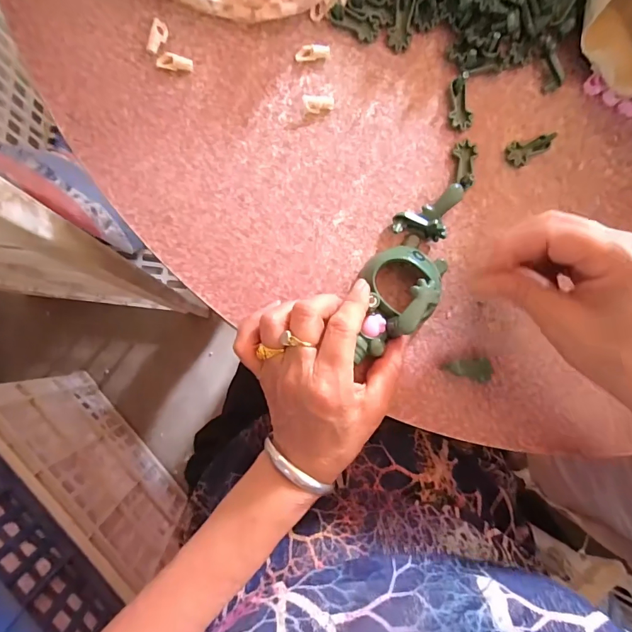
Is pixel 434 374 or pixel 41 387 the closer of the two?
pixel 434 374

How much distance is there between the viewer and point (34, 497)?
54.9 centimetres

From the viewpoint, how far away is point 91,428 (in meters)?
0.817

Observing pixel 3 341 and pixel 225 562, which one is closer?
pixel 225 562

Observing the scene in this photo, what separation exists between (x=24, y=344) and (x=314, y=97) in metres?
0.940

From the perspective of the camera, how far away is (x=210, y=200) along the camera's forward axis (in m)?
0.287

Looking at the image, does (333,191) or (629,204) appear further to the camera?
(629,204)

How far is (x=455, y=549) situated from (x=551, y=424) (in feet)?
0.407

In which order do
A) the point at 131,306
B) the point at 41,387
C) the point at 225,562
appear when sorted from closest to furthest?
the point at 225,562 → the point at 41,387 → the point at 131,306

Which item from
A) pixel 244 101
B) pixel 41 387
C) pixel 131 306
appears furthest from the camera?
pixel 131 306

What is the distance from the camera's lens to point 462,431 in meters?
0.305

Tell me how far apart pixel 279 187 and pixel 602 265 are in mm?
205

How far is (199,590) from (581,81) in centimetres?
48.1

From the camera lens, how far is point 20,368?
0.943 m

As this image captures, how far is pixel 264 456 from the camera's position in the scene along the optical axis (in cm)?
28.8

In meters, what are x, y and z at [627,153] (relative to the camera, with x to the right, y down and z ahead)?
(0.263, -0.137, 0.345)

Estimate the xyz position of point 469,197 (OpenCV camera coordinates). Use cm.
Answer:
(12.0, -9.3, 31.9)

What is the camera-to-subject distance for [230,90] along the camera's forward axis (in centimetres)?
29.5

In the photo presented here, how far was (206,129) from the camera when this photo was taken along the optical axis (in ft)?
0.953

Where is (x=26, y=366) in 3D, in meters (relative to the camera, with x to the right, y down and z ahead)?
(-0.668, 0.117, 0.943)

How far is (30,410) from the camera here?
0.680 m

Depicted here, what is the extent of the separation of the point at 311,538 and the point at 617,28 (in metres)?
0.453

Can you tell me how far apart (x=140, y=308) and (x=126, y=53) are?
2.237 ft
